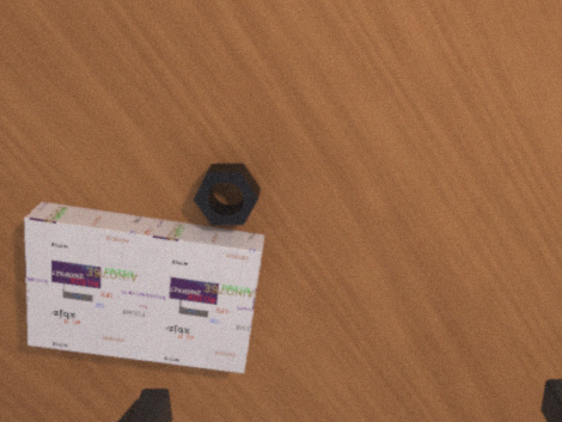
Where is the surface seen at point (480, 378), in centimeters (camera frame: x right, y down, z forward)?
(16.5, 13.8, 47.6)

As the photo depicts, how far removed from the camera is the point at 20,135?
416mm

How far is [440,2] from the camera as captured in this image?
36.8cm

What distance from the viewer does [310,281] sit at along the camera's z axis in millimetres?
449

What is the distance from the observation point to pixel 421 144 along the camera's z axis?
0.40 meters

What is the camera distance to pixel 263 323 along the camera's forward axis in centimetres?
46.5

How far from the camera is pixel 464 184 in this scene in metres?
0.41

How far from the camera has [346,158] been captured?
0.41 metres

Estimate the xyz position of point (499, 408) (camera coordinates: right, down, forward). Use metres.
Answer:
(0.185, 0.167, 0.487)

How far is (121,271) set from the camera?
419 mm
